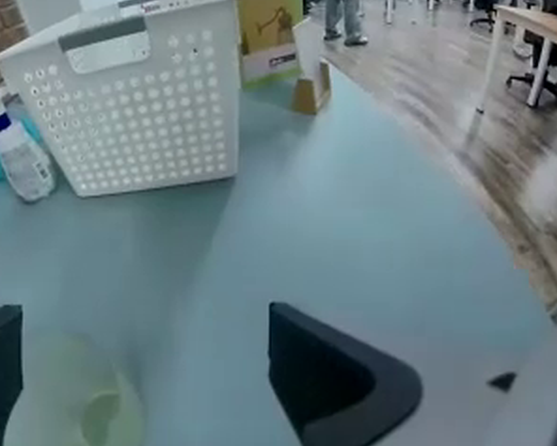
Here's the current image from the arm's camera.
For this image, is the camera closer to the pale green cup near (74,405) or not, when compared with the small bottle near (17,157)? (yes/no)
Yes
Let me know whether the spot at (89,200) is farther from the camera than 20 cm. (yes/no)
Yes
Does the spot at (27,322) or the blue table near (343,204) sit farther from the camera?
The blue table near (343,204)
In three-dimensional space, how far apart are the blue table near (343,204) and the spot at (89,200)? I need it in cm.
31.6 cm
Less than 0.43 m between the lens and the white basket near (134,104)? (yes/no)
Yes
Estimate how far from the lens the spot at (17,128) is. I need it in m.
0.229 m
